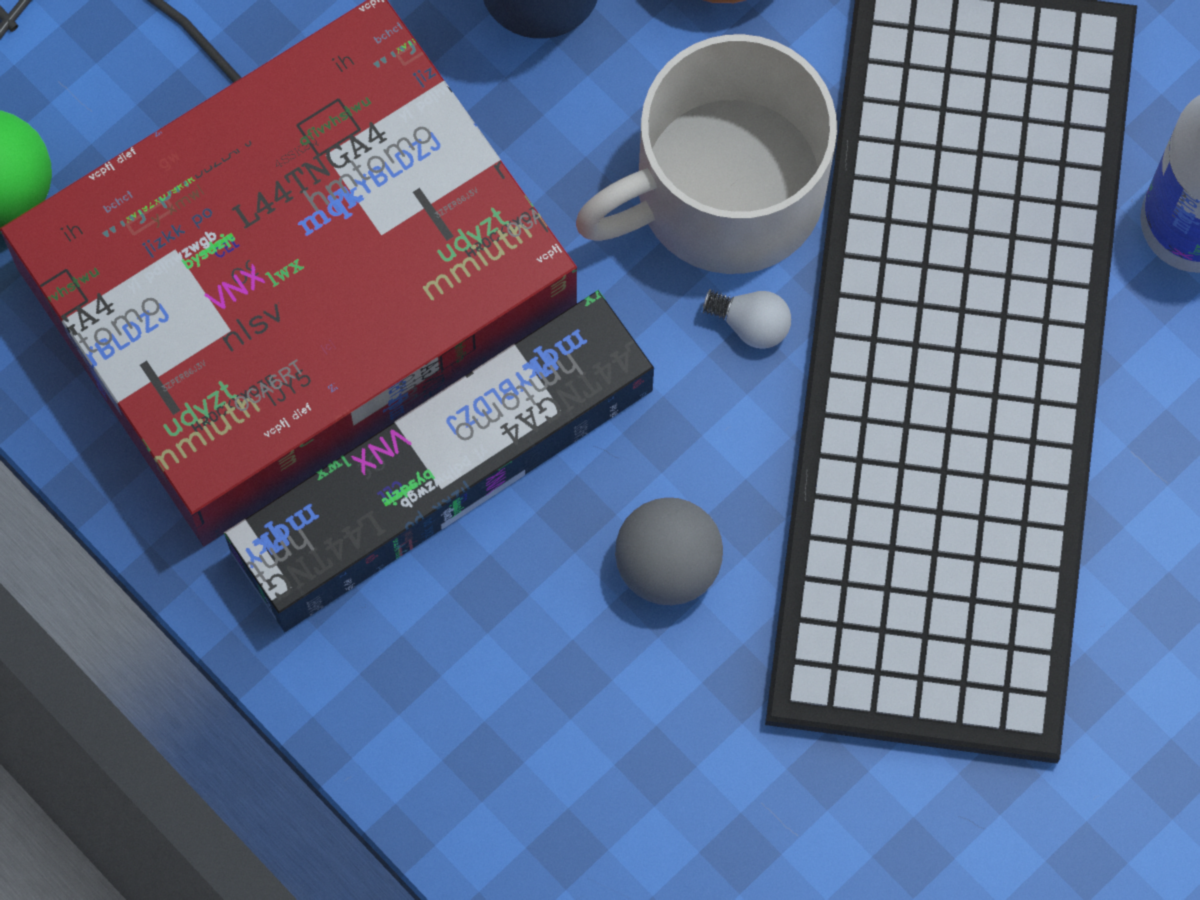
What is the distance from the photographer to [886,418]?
173.4 cm

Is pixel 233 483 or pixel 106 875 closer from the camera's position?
pixel 233 483

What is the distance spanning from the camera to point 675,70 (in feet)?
5.647

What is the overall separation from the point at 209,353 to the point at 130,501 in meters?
0.088

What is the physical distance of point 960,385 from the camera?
1.738 metres

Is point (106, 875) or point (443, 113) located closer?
point (443, 113)

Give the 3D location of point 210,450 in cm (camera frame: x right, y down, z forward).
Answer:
(-16.9, 0.0, 168.5)

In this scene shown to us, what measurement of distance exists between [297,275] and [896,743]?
336 millimetres

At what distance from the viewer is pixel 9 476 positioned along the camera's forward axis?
2624mm

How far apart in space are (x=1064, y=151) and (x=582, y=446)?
10.23 inches

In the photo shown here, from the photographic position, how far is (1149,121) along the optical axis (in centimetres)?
179.1

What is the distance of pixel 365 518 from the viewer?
1.698 metres

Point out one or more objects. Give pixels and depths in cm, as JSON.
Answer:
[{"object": "ball", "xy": [669, 551], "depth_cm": 168.6}]

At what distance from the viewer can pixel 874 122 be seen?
69.76 inches

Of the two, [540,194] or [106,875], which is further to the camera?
[106,875]

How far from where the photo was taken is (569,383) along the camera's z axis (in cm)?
171.5

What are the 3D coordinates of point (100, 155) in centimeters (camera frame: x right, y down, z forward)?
(-23.0, -13.6, 178.3)

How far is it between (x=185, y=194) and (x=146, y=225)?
22mm
